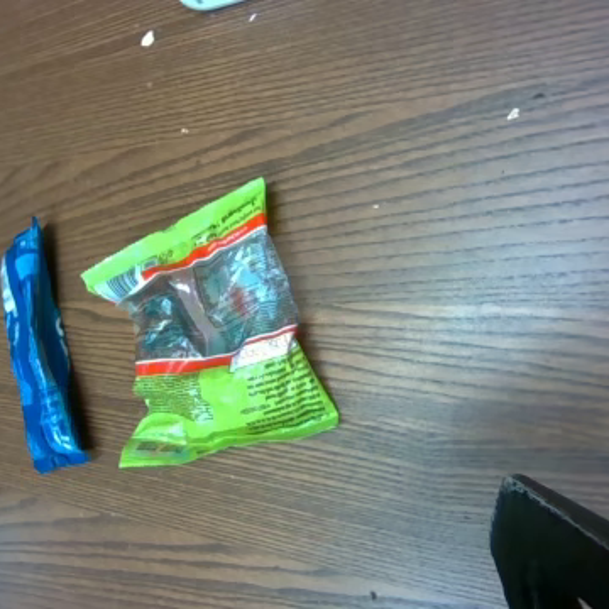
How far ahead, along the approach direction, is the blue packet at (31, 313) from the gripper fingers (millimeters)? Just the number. 309
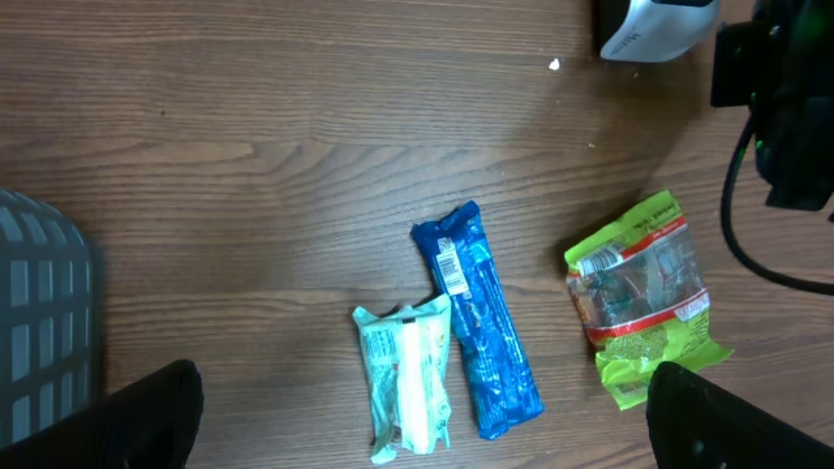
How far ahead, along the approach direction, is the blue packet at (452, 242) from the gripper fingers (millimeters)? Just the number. 243
